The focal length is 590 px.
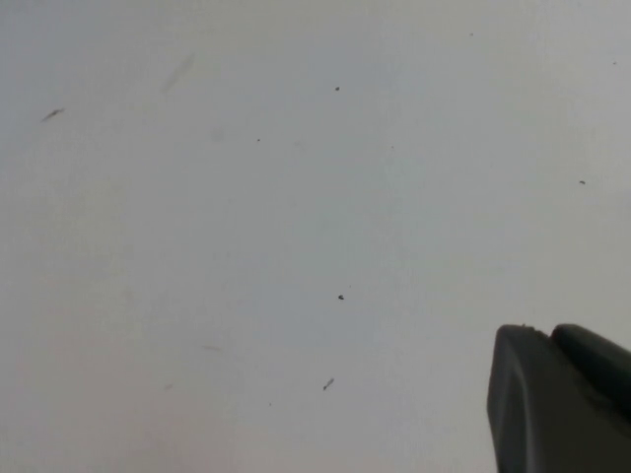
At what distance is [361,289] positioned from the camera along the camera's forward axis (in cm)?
26.3

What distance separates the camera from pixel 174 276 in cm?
27.4

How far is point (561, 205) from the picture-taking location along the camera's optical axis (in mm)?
285

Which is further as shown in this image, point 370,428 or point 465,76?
point 465,76

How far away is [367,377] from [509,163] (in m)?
0.142

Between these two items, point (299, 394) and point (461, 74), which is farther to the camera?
point (461, 74)

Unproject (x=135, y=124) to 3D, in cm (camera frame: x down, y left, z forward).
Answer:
(-6.9, 10.1, 34.3)

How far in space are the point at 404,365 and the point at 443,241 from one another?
0.068 meters

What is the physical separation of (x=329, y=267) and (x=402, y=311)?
40 mm

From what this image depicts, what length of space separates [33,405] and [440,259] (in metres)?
0.180

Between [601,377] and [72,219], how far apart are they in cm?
26.8

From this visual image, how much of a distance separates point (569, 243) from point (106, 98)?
269 millimetres

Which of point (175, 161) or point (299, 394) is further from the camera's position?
point (175, 161)

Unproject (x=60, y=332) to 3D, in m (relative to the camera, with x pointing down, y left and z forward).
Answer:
(0.038, 0.107, 0.257)

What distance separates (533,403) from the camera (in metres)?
0.082

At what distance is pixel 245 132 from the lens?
33.3cm

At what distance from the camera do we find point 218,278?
272mm

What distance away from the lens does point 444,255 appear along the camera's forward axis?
27.1cm

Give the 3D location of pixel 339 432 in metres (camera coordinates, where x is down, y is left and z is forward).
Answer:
(0.069, -0.010, 0.220)

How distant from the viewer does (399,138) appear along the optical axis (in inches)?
12.74

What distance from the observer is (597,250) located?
0.266m
